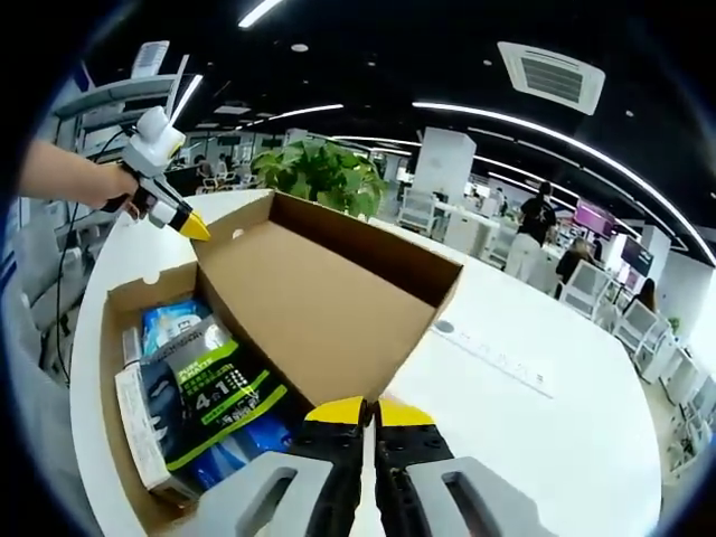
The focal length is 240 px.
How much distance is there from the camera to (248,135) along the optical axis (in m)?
4.694

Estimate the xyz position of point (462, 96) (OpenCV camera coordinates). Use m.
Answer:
(1.445, -2.937, 2.537)

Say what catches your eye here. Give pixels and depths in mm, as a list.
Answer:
- box (324, 302): 208 mm
- green-and-black packet (213, 403): 138 mm

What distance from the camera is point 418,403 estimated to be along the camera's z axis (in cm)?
25.8

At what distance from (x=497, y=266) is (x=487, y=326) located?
2.660m

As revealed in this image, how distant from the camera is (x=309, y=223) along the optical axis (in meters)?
0.274

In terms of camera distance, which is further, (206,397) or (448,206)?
(448,206)

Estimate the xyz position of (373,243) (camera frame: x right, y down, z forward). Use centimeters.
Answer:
(0.5, -4.3, 23.0)

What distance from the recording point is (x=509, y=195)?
521.4cm

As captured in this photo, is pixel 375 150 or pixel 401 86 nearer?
pixel 401 86

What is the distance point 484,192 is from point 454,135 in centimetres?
168.0

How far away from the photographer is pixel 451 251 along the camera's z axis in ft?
3.010

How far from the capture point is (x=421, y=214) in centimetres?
311.3

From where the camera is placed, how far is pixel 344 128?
16.954 feet

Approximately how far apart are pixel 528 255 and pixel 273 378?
2.764 meters

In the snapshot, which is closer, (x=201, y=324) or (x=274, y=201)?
(x=201, y=324)

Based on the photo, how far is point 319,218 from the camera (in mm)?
263

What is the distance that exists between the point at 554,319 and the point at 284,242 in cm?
73.8
